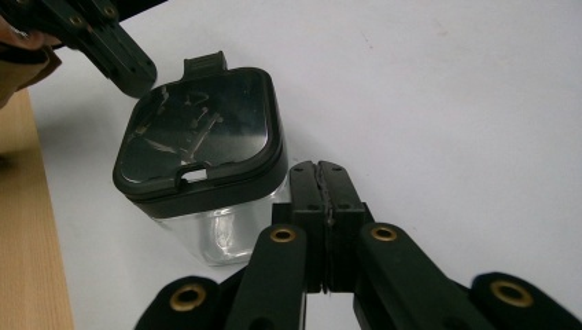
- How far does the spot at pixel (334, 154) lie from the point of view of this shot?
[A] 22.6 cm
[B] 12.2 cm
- A
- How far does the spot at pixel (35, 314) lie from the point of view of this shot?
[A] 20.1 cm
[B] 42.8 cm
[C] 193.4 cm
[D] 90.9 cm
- A
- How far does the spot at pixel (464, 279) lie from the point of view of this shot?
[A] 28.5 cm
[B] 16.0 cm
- B
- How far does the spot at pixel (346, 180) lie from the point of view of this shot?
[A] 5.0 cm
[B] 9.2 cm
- B
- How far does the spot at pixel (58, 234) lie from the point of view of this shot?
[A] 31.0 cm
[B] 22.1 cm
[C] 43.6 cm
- B
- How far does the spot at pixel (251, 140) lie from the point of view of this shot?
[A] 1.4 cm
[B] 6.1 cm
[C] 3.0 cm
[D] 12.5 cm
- D
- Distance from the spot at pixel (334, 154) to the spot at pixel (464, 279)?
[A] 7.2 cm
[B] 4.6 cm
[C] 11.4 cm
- C
